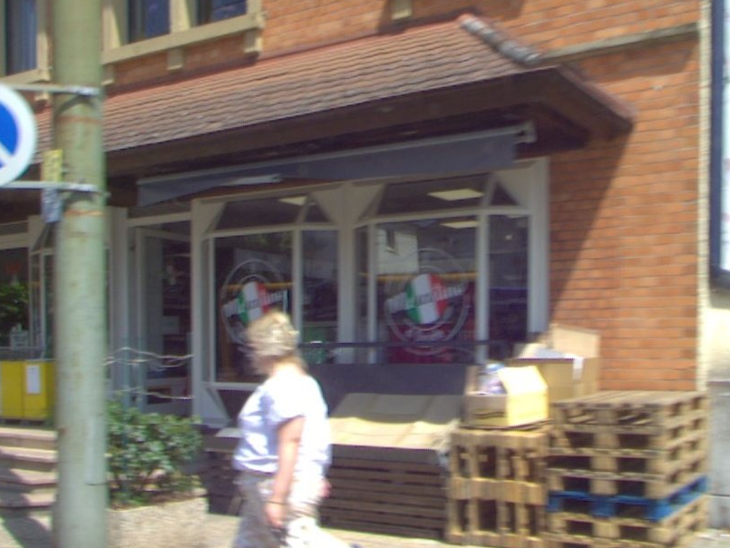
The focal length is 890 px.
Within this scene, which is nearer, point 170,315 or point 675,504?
point 675,504

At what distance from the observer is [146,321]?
10.5m

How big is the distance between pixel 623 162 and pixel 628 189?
22 cm

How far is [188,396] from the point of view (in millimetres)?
11009

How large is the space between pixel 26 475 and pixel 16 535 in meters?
1.36

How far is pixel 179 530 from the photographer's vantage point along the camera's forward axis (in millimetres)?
6024

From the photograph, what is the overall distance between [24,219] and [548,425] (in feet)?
25.1

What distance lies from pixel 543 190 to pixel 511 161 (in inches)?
51.3

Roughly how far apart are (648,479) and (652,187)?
2.44 meters

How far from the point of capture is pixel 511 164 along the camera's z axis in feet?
20.8

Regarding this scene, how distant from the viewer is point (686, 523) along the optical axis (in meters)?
5.93

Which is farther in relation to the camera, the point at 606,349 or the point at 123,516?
the point at 606,349

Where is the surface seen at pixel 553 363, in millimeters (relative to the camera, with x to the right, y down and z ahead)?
(1478, 668, 6848)

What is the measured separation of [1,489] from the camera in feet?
27.4

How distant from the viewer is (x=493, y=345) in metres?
7.36

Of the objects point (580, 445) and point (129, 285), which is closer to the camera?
point (580, 445)

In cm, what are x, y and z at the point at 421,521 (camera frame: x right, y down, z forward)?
(46, 192, 704)

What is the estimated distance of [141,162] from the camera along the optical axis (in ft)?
27.0

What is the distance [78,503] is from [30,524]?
2536 millimetres

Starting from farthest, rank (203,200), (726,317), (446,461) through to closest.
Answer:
1. (203,200)
2. (726,317)
3. (446,461)

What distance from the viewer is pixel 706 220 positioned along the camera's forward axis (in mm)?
6759

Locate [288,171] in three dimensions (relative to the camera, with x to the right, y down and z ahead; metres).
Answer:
(-0.61, -0.80, 7.47)

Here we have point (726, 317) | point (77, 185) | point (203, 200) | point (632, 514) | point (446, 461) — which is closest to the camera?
point (77, 185)
